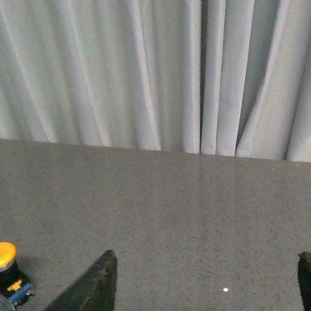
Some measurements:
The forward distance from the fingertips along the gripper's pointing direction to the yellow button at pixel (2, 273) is 0.166 m.
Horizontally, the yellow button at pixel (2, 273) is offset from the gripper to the left.
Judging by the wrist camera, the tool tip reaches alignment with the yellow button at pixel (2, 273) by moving down.
